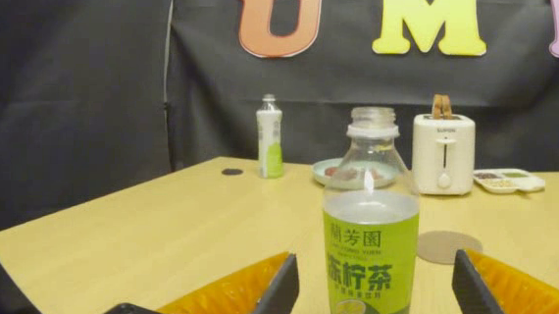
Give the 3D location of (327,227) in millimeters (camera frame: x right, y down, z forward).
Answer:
(26, 47, 180)

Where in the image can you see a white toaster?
[442, 153]

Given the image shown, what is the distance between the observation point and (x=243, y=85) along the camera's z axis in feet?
3.221

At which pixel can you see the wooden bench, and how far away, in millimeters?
(136, 242), 409 millimeters

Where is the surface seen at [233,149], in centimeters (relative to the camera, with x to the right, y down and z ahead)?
(-15.4, -2.6, 105.1)

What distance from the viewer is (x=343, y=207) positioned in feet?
0.554

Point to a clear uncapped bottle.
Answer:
(370,242)

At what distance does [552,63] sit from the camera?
60.1cm

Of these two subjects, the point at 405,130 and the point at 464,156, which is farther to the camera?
the point at 405,130

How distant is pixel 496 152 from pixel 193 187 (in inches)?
31.53

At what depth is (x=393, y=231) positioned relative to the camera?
0.159 meters

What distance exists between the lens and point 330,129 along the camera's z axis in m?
0.915

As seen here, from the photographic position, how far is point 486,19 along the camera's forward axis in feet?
2.210

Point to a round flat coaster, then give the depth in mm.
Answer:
(447,247), 352 mm

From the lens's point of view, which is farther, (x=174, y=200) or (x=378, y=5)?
(x=378, y=5)

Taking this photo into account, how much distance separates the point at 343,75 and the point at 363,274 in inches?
31.58

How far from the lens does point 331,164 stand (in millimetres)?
761

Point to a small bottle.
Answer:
[271,135]

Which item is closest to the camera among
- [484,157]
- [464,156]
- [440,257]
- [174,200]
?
[440,257]

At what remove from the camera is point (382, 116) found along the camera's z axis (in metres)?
0.173

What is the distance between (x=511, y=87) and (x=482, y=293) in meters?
0.852

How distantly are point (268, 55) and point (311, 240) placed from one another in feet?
2.379
